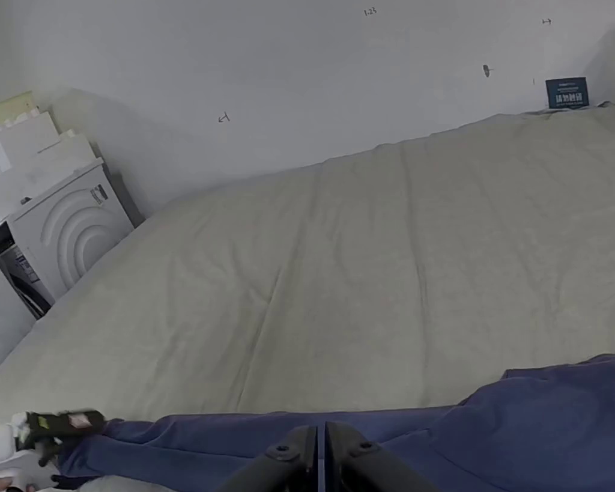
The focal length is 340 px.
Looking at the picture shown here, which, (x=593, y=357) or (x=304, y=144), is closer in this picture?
(x=593, y=357)

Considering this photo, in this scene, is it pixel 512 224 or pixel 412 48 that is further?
pixel 412 48

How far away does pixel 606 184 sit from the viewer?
45.7cm

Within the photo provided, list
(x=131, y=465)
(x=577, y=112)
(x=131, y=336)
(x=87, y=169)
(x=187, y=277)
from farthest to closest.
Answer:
(x=87, y=169), (x=577, y=112), (x=187, y=277), (x=131, y=336), (x=131, y=465)

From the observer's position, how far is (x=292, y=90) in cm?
116.7

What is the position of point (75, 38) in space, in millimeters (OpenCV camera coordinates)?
(-1066, -979, 1160)

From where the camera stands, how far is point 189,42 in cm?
112.9

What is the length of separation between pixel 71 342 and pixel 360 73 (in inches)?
46.03

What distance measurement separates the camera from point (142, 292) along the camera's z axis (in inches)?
27.88

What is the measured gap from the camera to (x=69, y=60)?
1225 millimetres

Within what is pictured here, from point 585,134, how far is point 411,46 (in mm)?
628

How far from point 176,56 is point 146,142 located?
411mm

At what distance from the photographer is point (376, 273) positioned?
48.1 centimetres

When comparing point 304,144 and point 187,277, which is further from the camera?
point 304,144

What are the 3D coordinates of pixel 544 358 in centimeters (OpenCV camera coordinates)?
(23.2, 10.6, 26.9)

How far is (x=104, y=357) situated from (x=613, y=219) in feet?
2.92

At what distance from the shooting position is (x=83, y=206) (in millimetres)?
1209

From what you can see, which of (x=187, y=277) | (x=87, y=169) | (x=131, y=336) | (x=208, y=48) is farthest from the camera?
(x=87, y=169)

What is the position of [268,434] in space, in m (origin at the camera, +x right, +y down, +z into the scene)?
(-0.035, 0.161, 0.264)

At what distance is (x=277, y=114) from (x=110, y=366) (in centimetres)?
102.3

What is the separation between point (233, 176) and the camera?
1390 mm

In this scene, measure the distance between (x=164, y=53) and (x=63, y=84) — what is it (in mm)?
638

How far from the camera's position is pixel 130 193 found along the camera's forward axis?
154.4 cm
